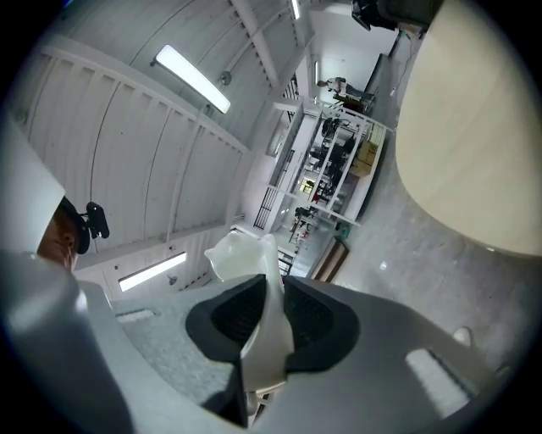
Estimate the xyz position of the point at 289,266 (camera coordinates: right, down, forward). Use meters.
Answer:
(0.806, 2.891, 6.359)

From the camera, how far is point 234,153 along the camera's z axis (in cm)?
262.9

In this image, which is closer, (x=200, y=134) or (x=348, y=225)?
(x=200, y=134)

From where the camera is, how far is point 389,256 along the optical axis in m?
1.042

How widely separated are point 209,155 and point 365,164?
2770mm

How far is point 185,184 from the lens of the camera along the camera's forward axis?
183.9 cm

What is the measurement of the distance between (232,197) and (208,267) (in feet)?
7.767

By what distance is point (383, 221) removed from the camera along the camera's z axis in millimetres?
1381

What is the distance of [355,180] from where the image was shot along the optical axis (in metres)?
2.522

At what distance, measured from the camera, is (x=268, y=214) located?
7.582 meters

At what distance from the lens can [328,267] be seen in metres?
2.225

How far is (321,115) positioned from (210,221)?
11.149ft

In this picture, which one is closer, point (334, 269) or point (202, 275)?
point (334, 269)

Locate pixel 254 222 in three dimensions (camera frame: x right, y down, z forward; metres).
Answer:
(-1.197, 0.684, 7.820)

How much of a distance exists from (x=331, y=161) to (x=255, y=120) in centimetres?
286.9

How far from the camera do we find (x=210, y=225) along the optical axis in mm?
2794

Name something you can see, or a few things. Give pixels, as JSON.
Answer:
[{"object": "soap dish", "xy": [257, 273]}]

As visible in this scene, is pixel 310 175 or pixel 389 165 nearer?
pixel 389 165
